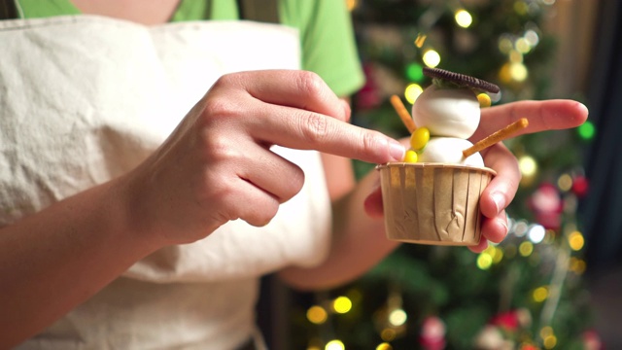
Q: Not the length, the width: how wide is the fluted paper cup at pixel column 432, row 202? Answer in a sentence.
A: My estimate is 55 mm.
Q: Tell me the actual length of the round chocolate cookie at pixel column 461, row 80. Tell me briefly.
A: Around 44 mm, longest side.
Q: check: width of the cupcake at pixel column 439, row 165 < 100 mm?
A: yes
